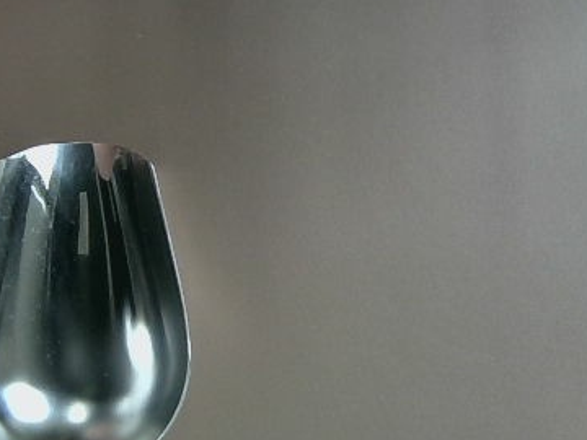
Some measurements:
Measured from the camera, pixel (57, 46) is 35 centimeters away.
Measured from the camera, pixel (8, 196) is 33 centimeters away.
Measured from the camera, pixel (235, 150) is 36 centimeters away.
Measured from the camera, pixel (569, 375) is 38 centimeters away.
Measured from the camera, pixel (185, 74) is 36 centimeters away.
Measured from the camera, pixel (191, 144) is 36 centimeters away.
